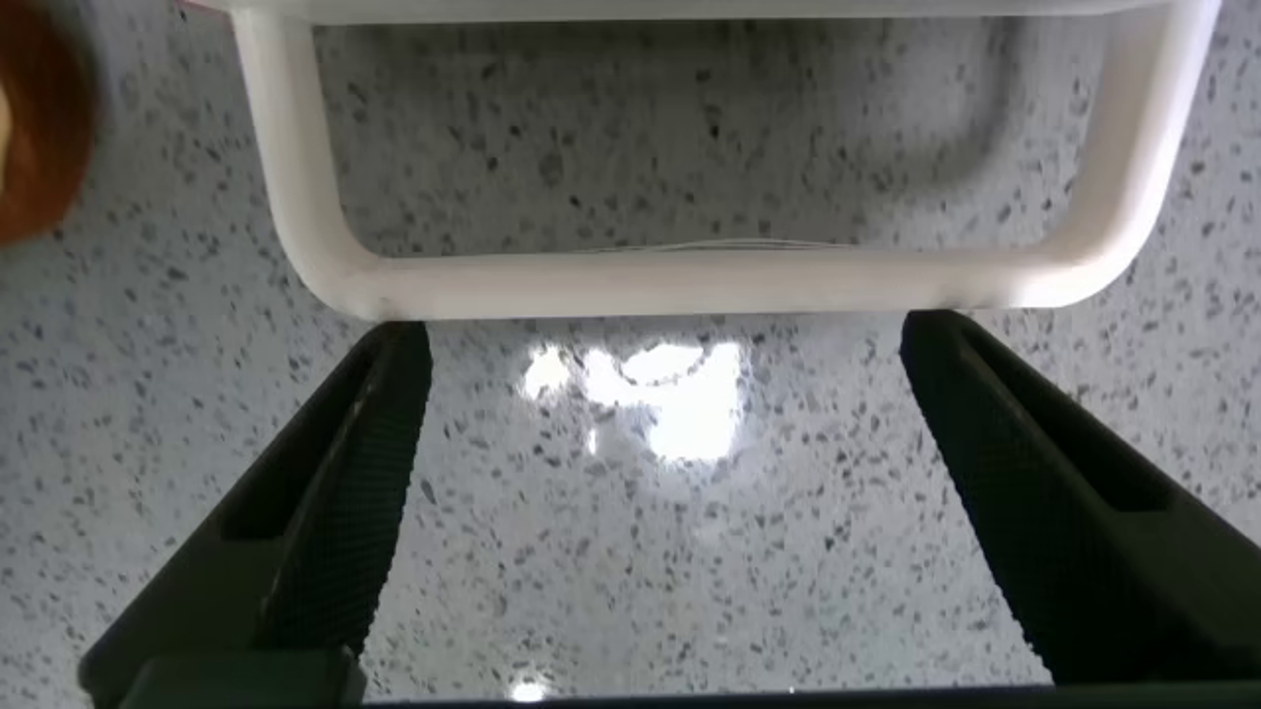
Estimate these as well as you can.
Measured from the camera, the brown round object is 5 inches away.
